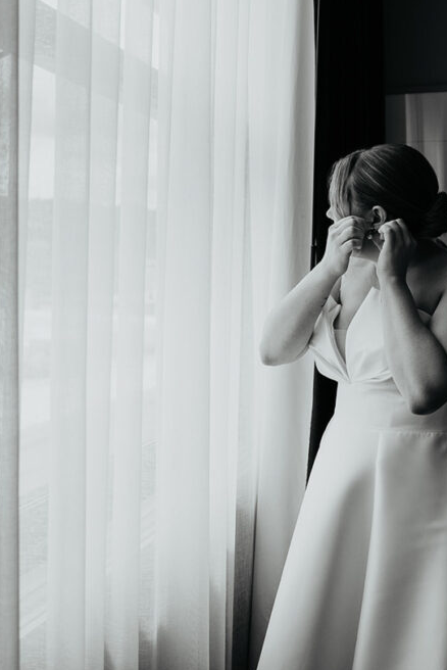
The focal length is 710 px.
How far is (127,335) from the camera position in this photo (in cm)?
116

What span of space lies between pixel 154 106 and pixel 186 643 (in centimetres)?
102

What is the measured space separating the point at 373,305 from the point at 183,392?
0.43m

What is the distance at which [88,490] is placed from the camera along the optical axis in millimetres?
1100

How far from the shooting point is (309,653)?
1430 mm

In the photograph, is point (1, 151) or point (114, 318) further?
point (114, 318)

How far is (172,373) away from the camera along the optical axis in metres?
1.32

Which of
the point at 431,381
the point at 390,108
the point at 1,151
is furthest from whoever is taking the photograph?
the point at 390,108

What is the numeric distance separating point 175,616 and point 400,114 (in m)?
2.23

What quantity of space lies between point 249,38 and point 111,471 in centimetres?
105

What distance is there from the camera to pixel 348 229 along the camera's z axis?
4.50ft

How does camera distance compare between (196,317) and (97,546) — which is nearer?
(97,546)

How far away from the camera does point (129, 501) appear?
1.18 meters

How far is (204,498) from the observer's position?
1.43 meters

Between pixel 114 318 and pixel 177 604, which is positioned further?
pixel 177 604

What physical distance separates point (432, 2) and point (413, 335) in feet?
7.01

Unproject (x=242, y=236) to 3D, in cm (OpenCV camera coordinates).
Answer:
(4, -23, 163)

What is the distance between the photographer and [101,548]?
112cm

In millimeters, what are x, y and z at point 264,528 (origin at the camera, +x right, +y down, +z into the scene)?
(109, 500, 1874)

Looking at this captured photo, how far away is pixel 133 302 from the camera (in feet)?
3.82

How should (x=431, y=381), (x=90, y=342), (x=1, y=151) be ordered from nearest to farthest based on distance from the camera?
(x=1, y=151) → (x=90, y=342) → (x=431, y=381)

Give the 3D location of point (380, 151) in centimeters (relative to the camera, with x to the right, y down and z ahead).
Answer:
(32, -37, 138)

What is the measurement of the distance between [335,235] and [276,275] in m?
0.41
